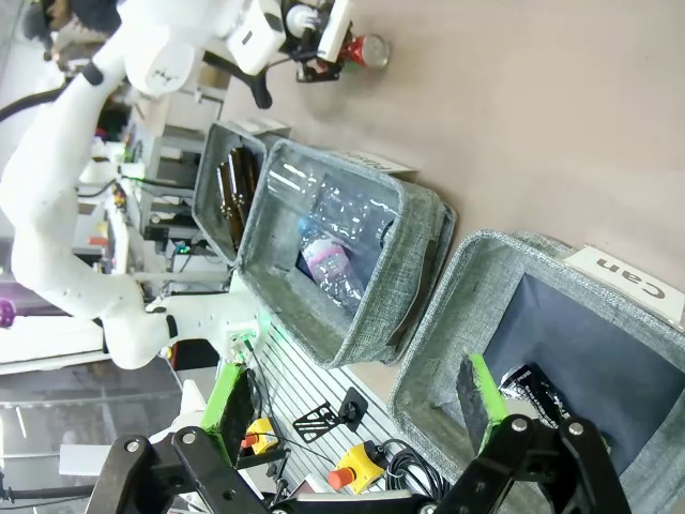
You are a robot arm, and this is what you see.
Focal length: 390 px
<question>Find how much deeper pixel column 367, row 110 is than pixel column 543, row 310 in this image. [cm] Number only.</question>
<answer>19.7</answer>
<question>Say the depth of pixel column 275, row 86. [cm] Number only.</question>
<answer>72.8</answer>
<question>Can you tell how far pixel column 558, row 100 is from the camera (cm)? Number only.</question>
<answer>33.0</answer>
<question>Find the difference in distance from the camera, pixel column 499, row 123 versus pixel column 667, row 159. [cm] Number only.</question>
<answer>13.3</answer>
